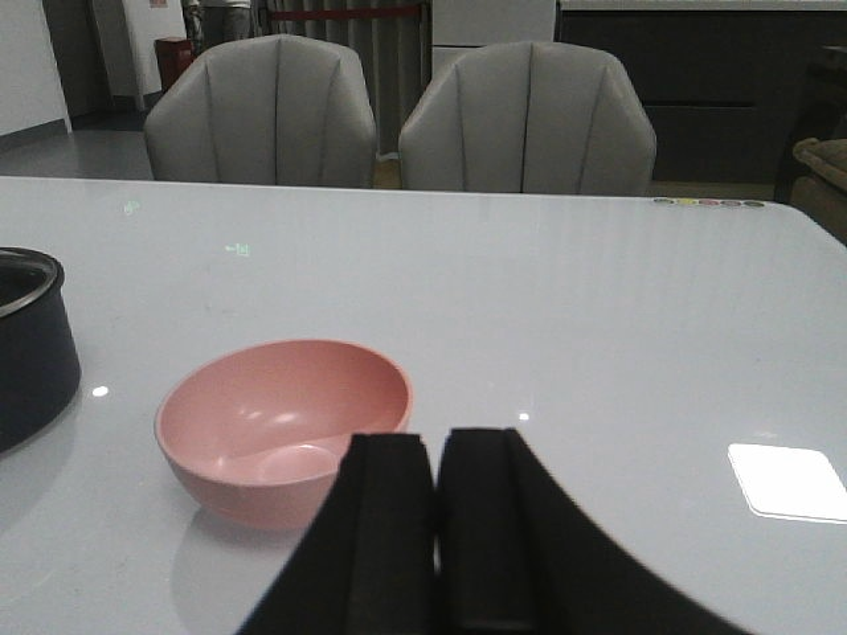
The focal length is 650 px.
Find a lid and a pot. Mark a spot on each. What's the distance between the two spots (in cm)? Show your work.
Lid: pixel (31, 271), depth ≈ 44.1 cm
Pot: pixel (40, 363), depth ≈ 40.8 cm
Offset in the image plane ≈ 6.3 cm
Depth offset = 44.1 - 40.8 = 3.3 cm
Distance = sqrt(offset in the image plane^2 + depth offset^2) = sqrt(6.3^2 + 3.3^2) = 7.1 cm
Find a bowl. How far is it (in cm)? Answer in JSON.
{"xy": [254, 429], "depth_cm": 40.2}
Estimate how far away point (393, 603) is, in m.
0.073
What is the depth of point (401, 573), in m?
0.078
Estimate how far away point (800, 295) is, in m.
0.605
